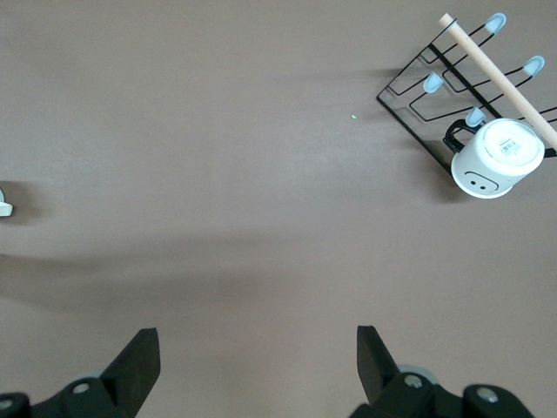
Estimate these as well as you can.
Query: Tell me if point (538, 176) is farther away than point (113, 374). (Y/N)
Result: Y
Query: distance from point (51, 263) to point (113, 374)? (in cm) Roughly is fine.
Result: ~64cm
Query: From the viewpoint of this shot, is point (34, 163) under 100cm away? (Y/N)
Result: Y
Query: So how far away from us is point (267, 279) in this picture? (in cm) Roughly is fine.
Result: ~62cm
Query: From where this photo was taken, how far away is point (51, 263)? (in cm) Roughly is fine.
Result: ~63cm
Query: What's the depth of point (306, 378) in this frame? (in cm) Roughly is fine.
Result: ~64cm
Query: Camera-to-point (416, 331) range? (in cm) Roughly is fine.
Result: ~63cm
